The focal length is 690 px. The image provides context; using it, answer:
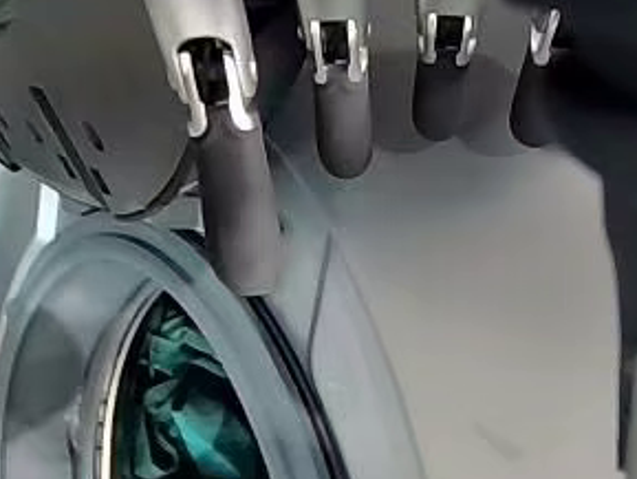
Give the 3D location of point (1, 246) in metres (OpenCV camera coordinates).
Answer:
(-0.195, 0.005, 0.471)

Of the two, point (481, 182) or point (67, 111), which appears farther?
point (67, 111)

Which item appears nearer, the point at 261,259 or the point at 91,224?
the point at 261,259

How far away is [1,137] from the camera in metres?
0.288

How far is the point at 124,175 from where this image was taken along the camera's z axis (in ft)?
0.744

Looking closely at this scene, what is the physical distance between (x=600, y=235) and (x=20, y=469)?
0.445m

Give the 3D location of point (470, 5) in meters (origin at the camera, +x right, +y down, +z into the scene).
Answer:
(0.029, -0.045, 0.131)

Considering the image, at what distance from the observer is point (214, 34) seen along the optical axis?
0.124m

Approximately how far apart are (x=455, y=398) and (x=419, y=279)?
3.7cm

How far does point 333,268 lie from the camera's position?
0.232 metres

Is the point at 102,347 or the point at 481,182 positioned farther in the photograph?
the point at 102,347

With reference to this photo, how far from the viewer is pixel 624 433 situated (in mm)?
84

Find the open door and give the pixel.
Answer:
(42,424)

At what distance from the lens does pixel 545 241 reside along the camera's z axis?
170 mm

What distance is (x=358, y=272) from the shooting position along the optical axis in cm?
22.4

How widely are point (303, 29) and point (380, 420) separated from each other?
0.122 m

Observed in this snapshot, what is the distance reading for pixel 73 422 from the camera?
0.488 metres

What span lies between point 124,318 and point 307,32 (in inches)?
13.46
